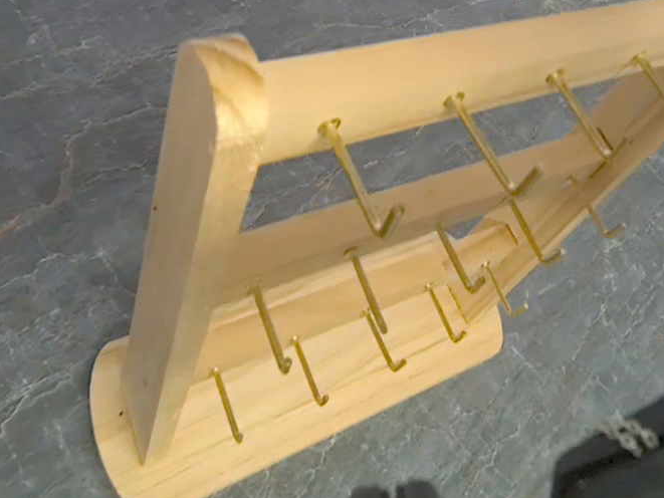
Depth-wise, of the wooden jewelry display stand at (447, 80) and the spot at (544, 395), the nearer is the wooden jewelry display stand at (447, 80).
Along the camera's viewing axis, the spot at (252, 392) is 15.6 inches out.
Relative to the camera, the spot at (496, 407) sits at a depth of 17.6 inches.
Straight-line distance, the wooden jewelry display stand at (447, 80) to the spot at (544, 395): 12.9 inches.
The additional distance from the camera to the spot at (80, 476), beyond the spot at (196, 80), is 8.9 inches.
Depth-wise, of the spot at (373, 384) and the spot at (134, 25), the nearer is the spot at (373, 384).
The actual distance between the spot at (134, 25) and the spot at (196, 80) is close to 15.2 inches.
